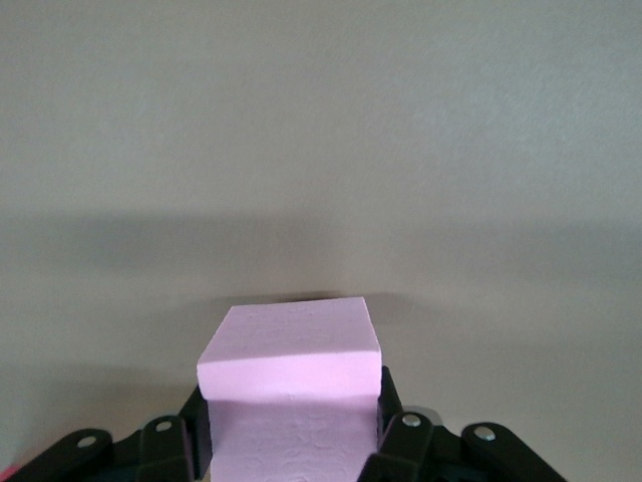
**Checking: how far is the surface at [46, 383] from the pink block at [291, 398]?
Options: 48 centimeters | 11 centimeters | 18 centimeters | 30 centimeters**
18 centimeters

**Which is closer to where the photo was taken from, the pink block at [291, 398] or the surface at [180, 459]?
Options: the surface at [180, 459] | the pink block at [291, 398]**
the surface at [180, 459]

**the depth at the surface at [46, 383]?
Options: 2 centimeters | 5 centimeters | 22 centimeters | 11 centimeters**
22 centimeters

**Estimate how far from the lens the surface at [125, 40] is.
Options: 19 centimeters | 35 centimeters**
19 centimeters

**What is the distance between the camera and the surface at [562, 21]?
Options: 18 centimeters | 9 centimeters**
18 centimeters

